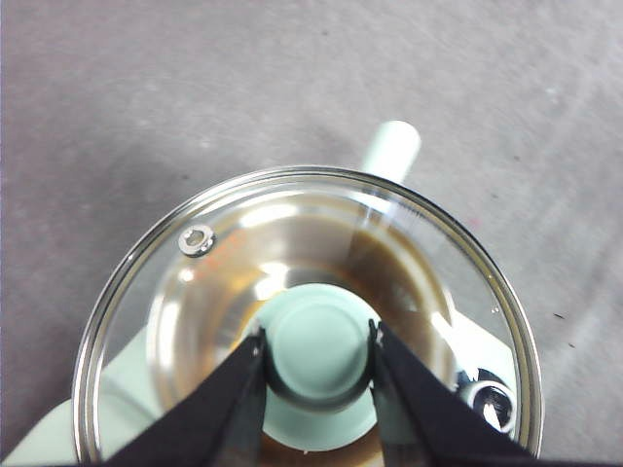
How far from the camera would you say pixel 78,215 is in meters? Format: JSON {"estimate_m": 0.385}
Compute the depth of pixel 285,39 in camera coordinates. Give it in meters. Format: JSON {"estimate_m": 0.481}
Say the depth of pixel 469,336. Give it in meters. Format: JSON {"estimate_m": 0.176}
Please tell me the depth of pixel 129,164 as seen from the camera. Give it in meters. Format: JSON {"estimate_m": 0.407}
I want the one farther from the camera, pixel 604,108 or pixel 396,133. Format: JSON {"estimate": "pixel 604,108"}
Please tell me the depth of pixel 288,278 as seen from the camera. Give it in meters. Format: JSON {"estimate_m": 0.173}
